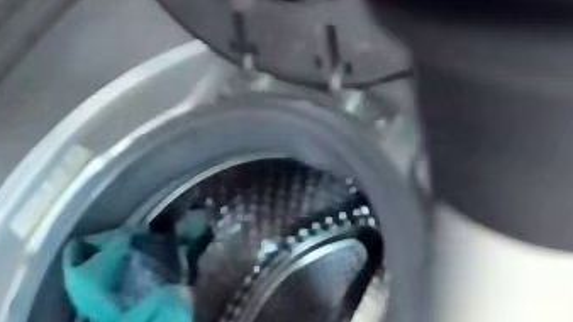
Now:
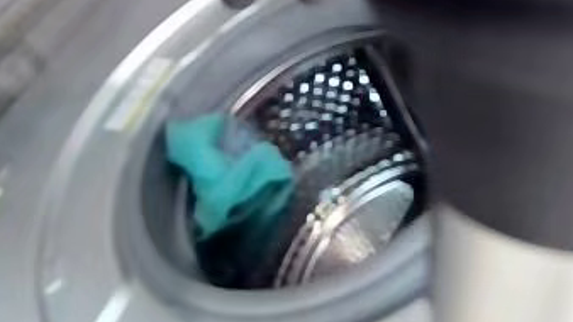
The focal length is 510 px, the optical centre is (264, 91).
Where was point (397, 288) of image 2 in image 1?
out of view
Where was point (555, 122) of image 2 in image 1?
on the gripper
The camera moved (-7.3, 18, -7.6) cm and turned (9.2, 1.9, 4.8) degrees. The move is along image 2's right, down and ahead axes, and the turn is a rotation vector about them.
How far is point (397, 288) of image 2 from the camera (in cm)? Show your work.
Match in image 1: out of view, so can't triangulate
Depth: about 26.9 cm
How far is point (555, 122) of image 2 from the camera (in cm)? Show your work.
Match in image 1: it moves with the camera, so can't triangulate
Depth: about 5.3 cm
